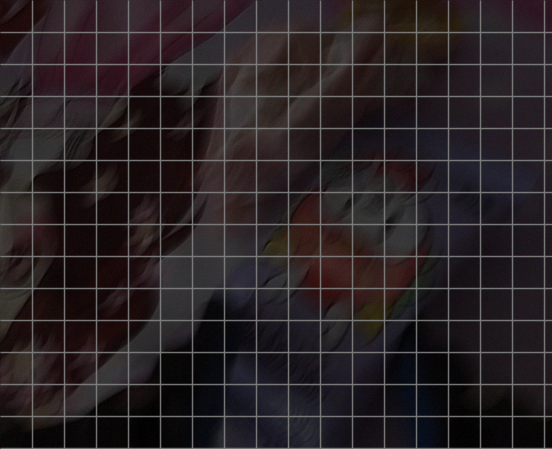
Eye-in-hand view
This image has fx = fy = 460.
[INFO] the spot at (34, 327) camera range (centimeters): 15.0
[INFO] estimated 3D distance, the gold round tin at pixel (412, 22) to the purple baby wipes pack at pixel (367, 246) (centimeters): 10.7
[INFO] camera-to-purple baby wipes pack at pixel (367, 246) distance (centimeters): 11.1
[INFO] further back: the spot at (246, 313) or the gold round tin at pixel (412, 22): gold round tin at pixel (412, 22)
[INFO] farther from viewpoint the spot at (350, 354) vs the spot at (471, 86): spot at (471, 86)
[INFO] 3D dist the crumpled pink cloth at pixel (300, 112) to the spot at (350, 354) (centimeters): 6.7
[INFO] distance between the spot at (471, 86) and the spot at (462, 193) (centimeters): 8.2
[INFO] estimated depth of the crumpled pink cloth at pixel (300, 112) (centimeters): 12.7
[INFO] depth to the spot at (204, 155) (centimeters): 16.0
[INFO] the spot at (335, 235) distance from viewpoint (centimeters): 11.6
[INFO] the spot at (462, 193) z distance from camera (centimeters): 11.2
